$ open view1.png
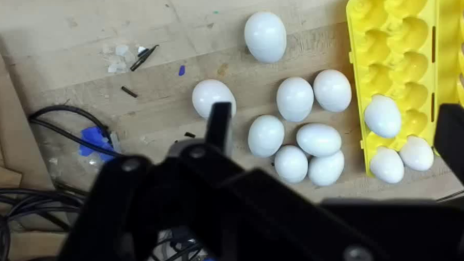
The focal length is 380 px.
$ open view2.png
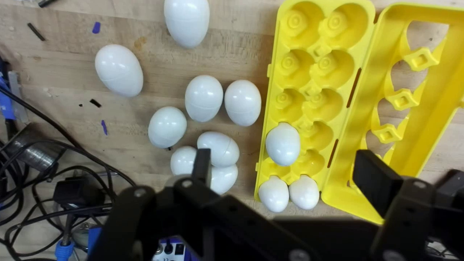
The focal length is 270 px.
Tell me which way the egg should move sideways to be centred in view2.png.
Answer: right
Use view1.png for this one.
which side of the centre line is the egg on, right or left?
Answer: right
